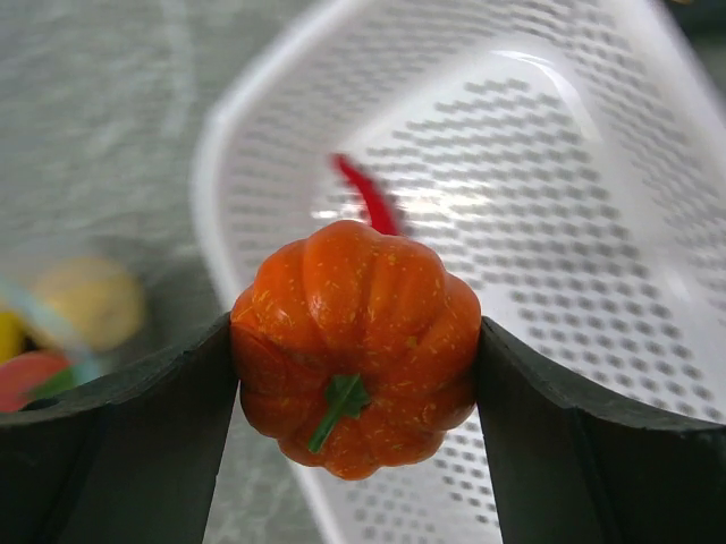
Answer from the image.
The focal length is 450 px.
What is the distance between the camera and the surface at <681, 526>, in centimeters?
Measured from the camera, the surface at <681, 526> is 5.0 centimeters away.
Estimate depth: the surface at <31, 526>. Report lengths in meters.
The range from the camera to the surface at <31, 526> is 0.061 meters.
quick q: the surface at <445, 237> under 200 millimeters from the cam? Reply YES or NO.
NO.
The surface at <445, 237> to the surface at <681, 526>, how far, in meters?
The distance separating the surface at <445, 237> and the surface at <681, 526> is roughly 0.242 meters.
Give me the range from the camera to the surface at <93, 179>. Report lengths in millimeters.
Looking through the camera, the surface at <93, 179> is about 437 millimeters away.
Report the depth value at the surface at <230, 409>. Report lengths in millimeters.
In this image, the depth of the surface at <230, 409> is roughly 129 millimeters.
